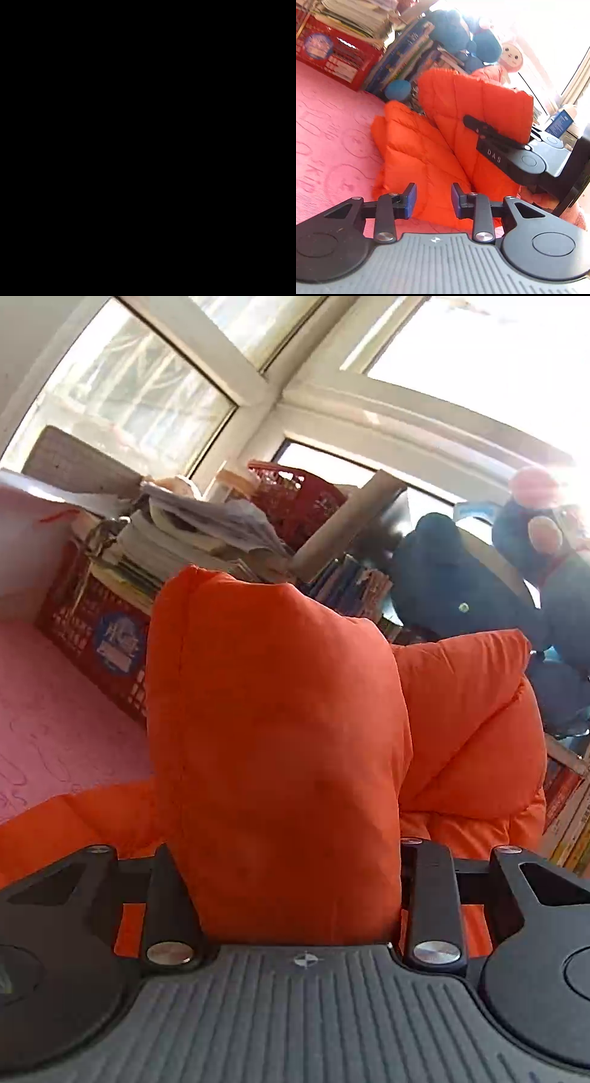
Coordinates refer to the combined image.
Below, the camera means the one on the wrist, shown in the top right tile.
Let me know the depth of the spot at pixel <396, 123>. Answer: Depth: 9.1 inches.
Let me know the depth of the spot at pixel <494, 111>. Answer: Depth: 7.8 inches.
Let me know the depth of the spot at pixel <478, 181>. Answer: Depth: 8.9 inches.
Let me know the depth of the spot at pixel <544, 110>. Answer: Depth: 38.0 inches.
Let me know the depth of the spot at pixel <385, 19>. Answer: Depth: 12.1 inches.
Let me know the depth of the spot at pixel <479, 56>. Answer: Depth: 21.5 inches.
